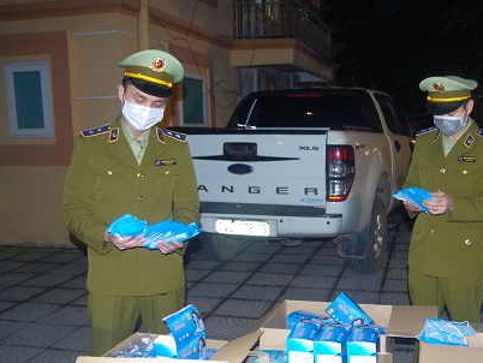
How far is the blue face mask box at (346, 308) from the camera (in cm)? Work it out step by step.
Edges: (338, 294), (371, 324)
Physical size: about 17.9 cm
Size in pixels = sqrt((371 - 338)^2 + (324 - 294)^2) = 45 px
Focal length: about 540 px
Depth = focal length * physical size / size in pixels = 540 * 17.9 / 45 = 214.8 cm
